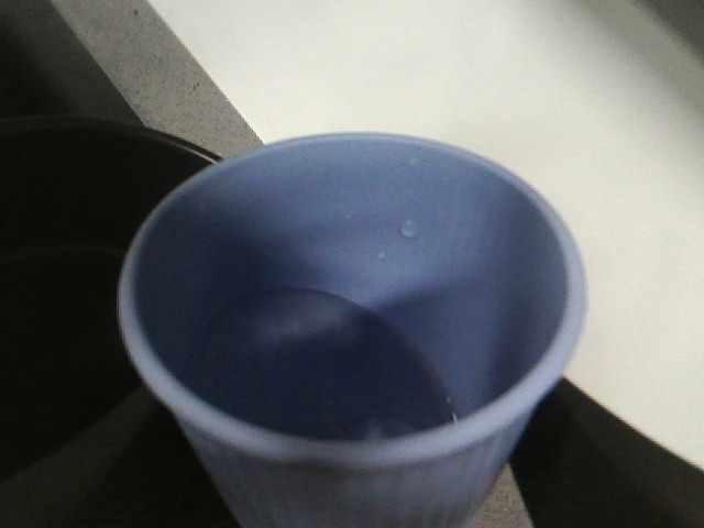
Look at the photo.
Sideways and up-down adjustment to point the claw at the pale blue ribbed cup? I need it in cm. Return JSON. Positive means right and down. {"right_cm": -0.1, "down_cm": -0.3}
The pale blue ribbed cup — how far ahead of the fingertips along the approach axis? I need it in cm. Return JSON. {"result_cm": 3.1}
